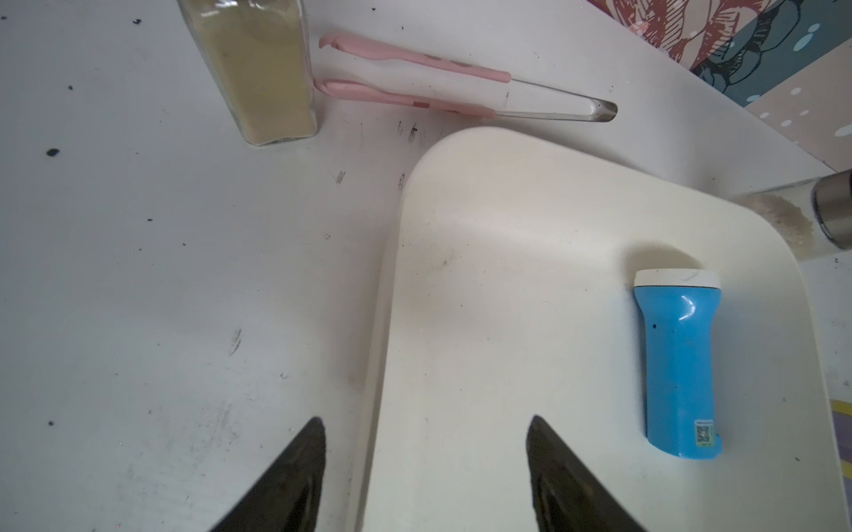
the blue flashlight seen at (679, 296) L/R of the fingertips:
Right
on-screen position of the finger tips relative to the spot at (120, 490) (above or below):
Above
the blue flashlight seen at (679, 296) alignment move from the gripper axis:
Right 17 centimetres, down 2 centimetres
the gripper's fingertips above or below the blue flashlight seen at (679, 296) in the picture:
Below
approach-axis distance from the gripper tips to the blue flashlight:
11 centimetres
